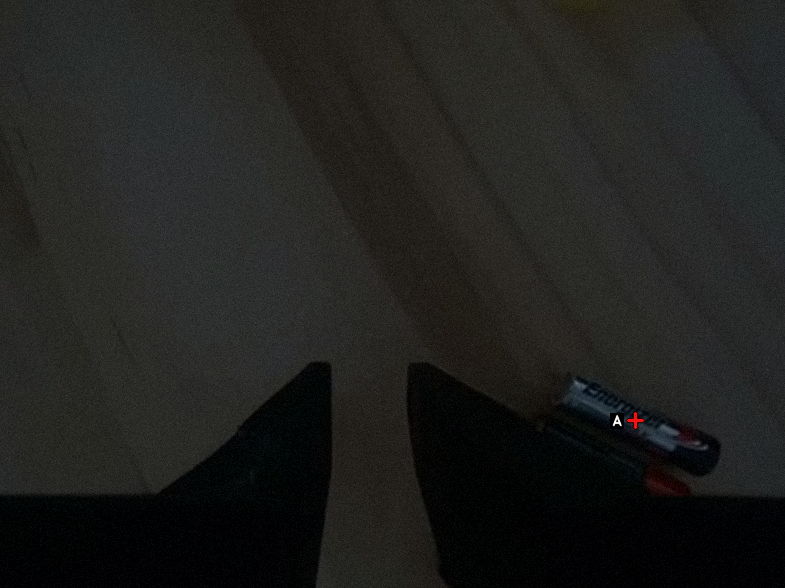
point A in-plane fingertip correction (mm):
right by 90, then down by 39
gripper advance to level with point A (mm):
46
